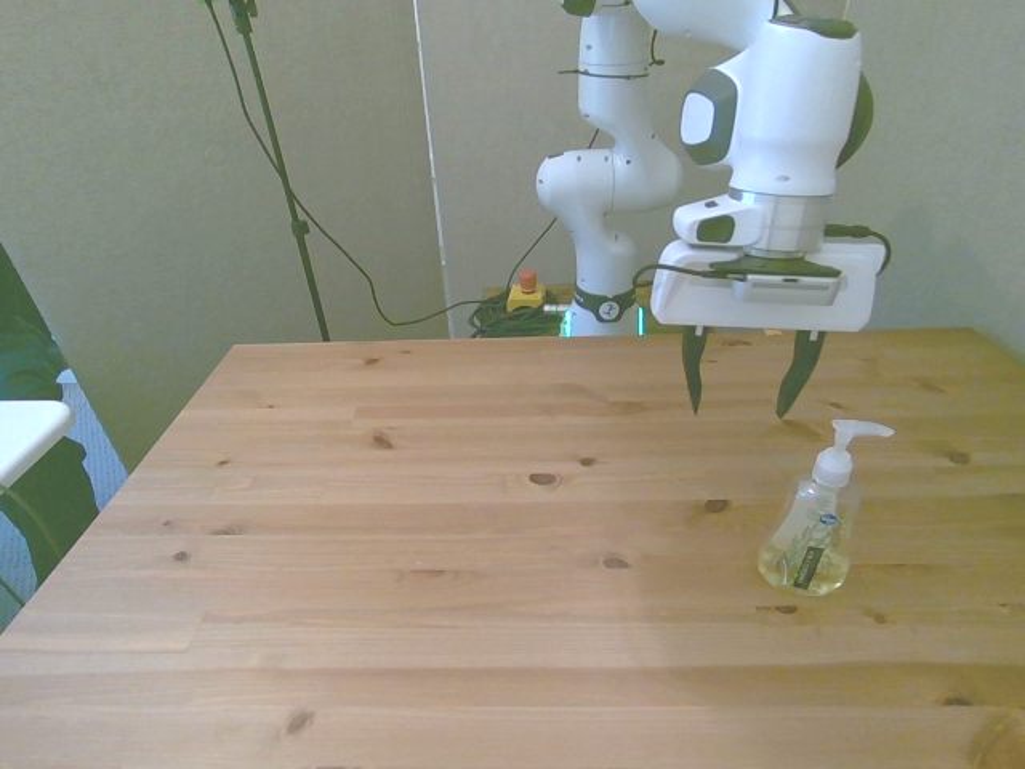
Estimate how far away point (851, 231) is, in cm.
56.6
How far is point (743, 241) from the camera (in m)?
0.545
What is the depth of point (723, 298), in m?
0.587
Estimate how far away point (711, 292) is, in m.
0.585
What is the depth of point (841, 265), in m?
0.566
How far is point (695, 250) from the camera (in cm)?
56.1
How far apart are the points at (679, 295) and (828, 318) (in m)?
0.139
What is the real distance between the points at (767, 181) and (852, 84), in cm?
9.0
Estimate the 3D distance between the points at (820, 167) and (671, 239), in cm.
13.5
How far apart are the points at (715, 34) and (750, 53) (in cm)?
21.0
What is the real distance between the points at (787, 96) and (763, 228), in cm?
10.1
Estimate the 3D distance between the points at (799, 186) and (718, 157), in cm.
8.7
